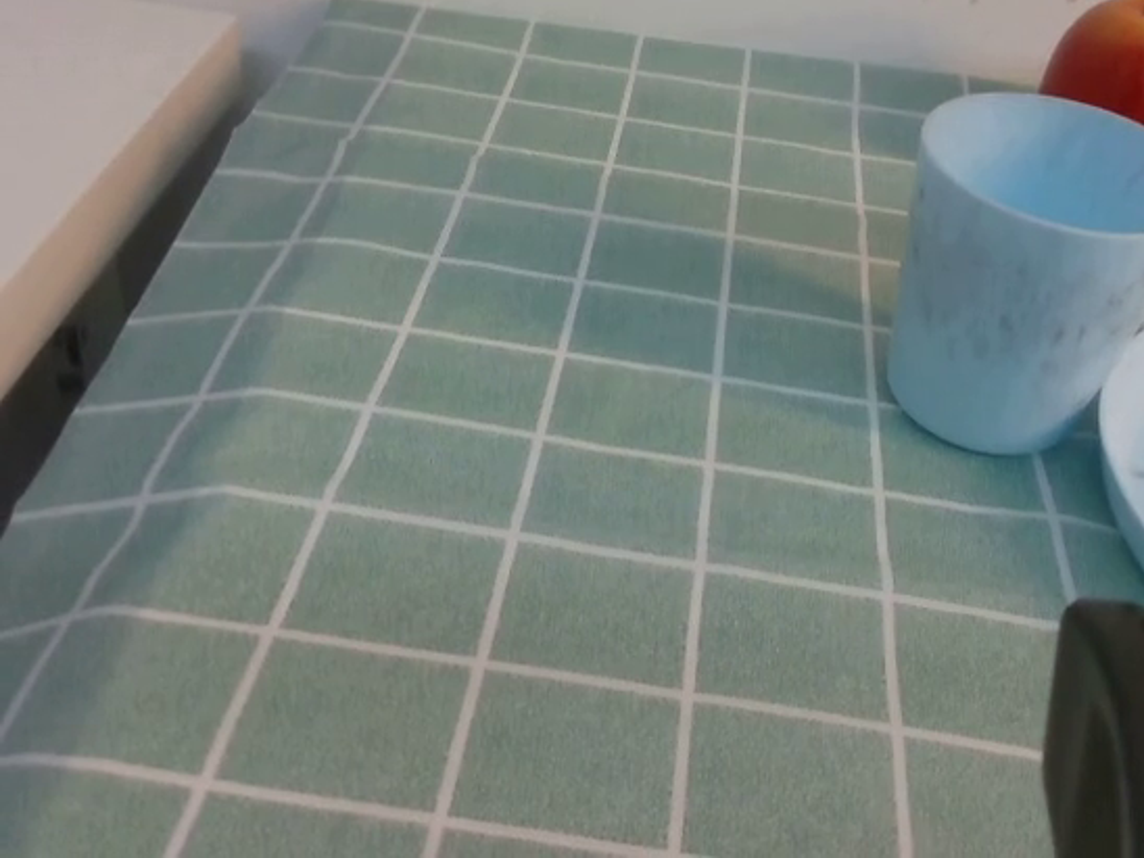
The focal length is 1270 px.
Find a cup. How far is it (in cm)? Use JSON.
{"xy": [1038, 276], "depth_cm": 33.4}
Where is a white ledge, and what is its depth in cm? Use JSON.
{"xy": [84, 149], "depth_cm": 45.8}
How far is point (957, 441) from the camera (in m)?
0.380
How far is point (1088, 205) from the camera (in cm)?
38.2
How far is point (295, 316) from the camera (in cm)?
39.9
